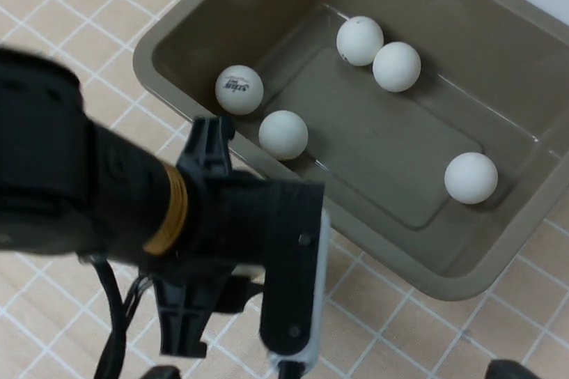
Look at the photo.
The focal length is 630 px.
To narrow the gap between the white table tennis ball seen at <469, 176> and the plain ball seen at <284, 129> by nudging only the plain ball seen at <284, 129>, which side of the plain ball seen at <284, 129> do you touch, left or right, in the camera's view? Left.
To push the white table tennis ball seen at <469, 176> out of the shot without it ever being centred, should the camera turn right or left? Left.
